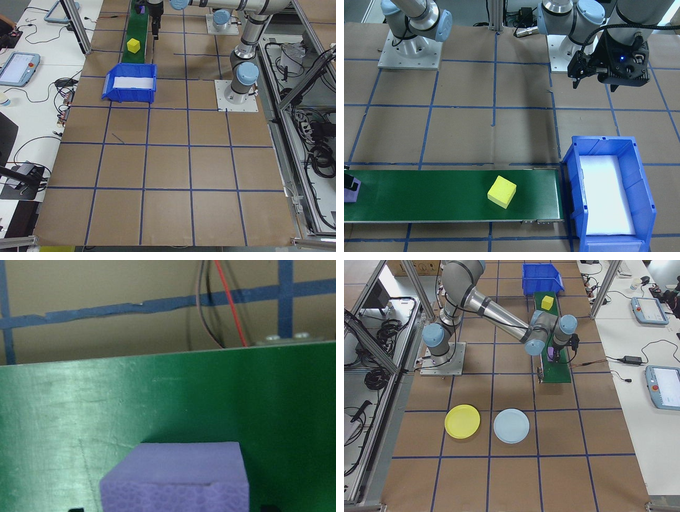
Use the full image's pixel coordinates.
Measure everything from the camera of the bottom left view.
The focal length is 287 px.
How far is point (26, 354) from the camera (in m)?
0.268
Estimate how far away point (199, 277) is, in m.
0.220
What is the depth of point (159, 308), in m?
0.232
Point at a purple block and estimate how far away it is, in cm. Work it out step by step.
Pixel: (175, 501)
Opposite edges: (101, 499), (249, 499)
Apparent size = 249 - 101 = 148 px
True size ≈ 6.4 cm
Distance from the camera = focal length × true size / apparent size = 287 × 6.4 / 148 = 12.4 cm
